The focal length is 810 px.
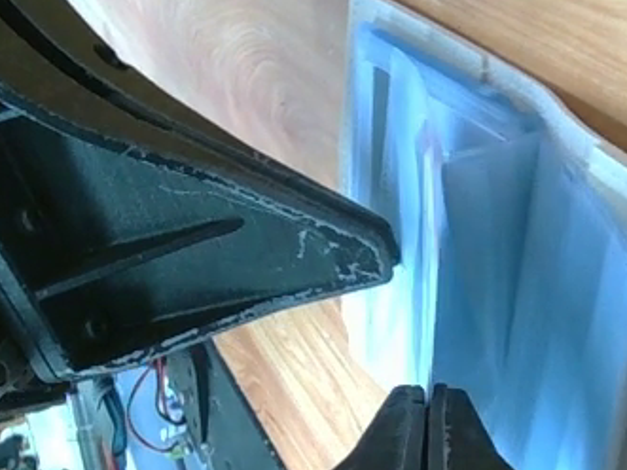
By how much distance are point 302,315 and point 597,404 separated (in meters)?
0.18

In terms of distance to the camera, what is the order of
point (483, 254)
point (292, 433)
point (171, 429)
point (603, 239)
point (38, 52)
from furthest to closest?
point (171, 429)
point (292, 433)
point (38, 52)
point (483, 254)
point (603, 239)

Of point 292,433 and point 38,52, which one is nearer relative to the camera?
point 38,52

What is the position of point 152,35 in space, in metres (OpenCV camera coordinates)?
(-0.079, -0.100, 0.438)

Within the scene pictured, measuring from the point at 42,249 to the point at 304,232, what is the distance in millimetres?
60

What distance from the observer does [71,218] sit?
0.20 metres

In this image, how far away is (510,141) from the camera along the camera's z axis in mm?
153

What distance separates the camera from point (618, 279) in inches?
5.25

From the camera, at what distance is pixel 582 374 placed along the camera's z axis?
146 millimetres

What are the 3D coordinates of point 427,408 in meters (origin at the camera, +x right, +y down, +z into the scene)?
(0.018, 0.027, 0.125)

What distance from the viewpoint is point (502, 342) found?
170mm

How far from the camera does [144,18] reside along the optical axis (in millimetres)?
447

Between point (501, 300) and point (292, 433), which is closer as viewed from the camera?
point (501, 300)

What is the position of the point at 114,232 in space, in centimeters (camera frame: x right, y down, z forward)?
(-4.5, 0.0, 19.6)

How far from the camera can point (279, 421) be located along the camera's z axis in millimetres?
370

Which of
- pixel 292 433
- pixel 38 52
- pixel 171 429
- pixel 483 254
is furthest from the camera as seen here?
pixel 171 429

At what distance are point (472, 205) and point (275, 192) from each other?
4.8 cm

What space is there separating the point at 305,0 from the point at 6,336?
0.13 m

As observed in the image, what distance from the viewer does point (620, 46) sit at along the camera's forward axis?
0.13 m

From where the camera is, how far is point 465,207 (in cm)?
15.7

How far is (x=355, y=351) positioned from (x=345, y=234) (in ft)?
0.27
